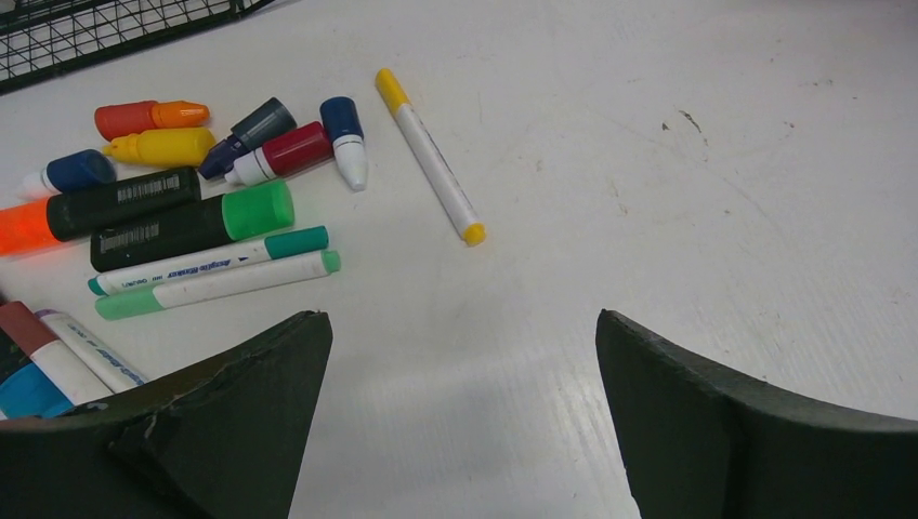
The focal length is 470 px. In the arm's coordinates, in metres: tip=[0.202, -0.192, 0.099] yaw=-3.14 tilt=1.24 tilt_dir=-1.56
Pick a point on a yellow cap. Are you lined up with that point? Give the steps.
Yellow cap: pixel (393, 94)
Going straight down, the gripper lands at: (466, 364)
Gap right in the image ≈ -0.044 m
Gap up in the image ≈ 0.153 m
Image right, in the arm's axes = (cos(yaw), sin(yaw)) = (cos(-3.14), sin(-3.14)) = (-1.000, -0.002)
Image up, in the arm's axes = (-sin(yaw), cos(yaw)) = (0.002, -1.000)
Move = gap right × image right + gap up × image up = -0.044 × (-1.000, -0.002) + 0.153 × (0.002, -1.000) = (0.044, -0.153) m
New position = tip + move = (0.202, -0.192) + (0.044, -0.153) = (0.246, -0.345) m
Length of the move = √(0.044² + (-0.153)²) = 0.159 m
Lined up (within 0.02 m)? 0.159 ≥ 0.02, so no
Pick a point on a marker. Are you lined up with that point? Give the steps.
Marker: pixel (470, 227)
Going straight down, the gripper lands at: (466, 364)
Gap right in the image ≈ 0.002 m
Gap up in the image ≈ 0.068 m
Image right, in the arm's axes = (cos(yaw), sin(yaw)) = (cos(-3.14), sin(-3.14)) = (-1.000, -0.002)
Image up, in the arm's axes = (-sin(yaw), cos(yaw)) = (0.002, -1.000)
Move = gap right × image right + gap up × image up = 0.002 × (-1.000, -0.002) + 0.068 × (0.002, -1.000) = (-0.002, -0.068) m
New position = tip + move = (0.202, -0.192) + (-0.002, -0.068) = (0.200, -0.260) m
Length of the move = √((-0.002)² + (-0.068)²) = 0.068 m
Lined up (within 0.02 m)? 0.068 ≥ 0.02, so no
